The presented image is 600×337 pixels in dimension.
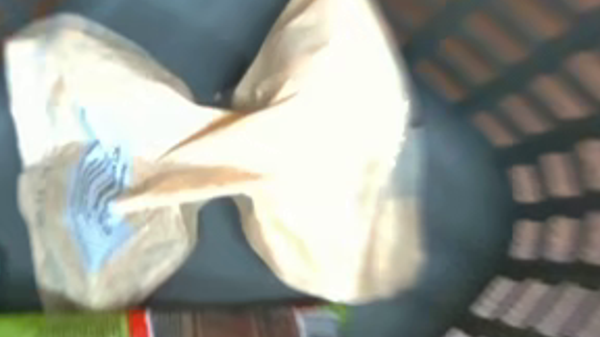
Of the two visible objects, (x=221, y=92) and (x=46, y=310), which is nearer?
(x=46, y=310)

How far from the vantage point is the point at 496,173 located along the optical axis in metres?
0.32

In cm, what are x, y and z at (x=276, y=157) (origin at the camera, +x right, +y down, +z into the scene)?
(-1.0, -0.4, 26.9)

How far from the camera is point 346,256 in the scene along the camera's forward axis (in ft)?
0.93

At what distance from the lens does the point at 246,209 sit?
0.948 feet

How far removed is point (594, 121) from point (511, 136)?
47mm

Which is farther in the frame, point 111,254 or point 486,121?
point 486,121

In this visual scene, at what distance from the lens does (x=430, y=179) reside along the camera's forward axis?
12.65 inches

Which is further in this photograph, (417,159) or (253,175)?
(417,159)

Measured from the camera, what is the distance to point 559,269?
27.5 centimetres

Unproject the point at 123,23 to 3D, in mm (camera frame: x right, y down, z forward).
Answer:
(-82, -67, 310)

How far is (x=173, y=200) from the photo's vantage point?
0.25 meters

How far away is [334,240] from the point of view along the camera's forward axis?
280 mm

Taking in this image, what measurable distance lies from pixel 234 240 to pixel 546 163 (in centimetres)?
13.2

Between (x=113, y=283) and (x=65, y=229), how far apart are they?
0.03 meters

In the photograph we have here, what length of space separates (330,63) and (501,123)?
0.08 m

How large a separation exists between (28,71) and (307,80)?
0.12 m

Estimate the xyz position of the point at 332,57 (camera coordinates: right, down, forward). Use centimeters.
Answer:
(1.1, -4.2, 26.7)

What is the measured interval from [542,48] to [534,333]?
0.333 ft

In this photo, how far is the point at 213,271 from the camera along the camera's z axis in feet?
0.99

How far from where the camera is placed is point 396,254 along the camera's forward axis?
0.31 metres
